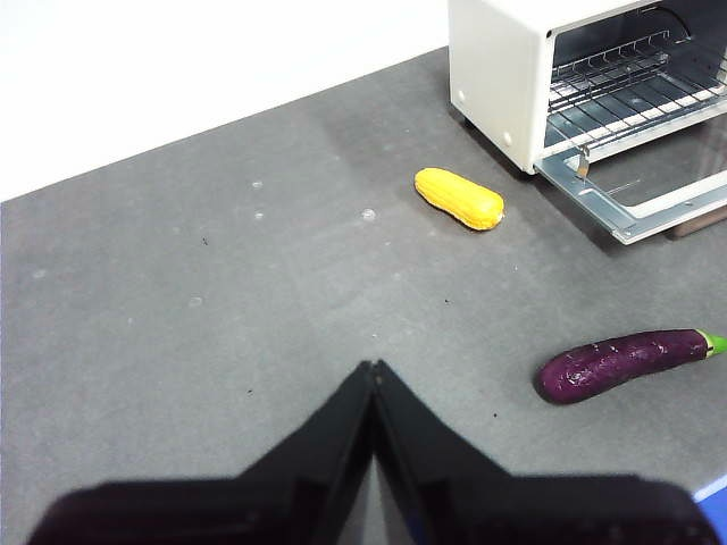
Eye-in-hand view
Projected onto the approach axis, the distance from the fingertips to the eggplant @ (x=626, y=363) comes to 266 mm.
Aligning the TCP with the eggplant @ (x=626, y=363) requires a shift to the right.
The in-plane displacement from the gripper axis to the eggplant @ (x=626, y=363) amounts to 207 mm right and 147 mm down.
